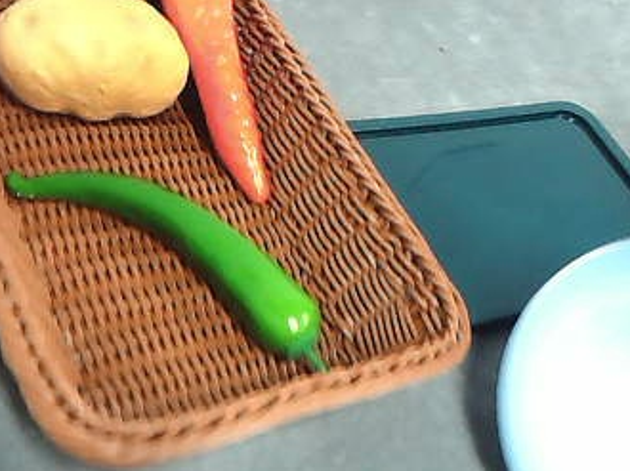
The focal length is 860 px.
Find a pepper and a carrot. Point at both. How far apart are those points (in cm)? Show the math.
Pepper: pixel (184, 245), depth: about 41.4 cm
Carrot: pixel (216, 42), depth: about 45.4 cm
Offset across the image: about 11.1 cm
Depth offset = 45.4 - 41.4 = 4.0 cm
Straight-line distance = sqrt(offset across the image^2 + depth offset^2) = sqrt(11.1^2 + 4.0^2) = 11.8 cm
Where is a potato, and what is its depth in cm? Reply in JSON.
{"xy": [88, 54], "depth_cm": 41.5}
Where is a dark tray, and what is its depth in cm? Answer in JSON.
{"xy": [510, 197], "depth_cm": 56.4}
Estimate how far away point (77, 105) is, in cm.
43.1
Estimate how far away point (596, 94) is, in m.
0.682
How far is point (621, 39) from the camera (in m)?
0.746
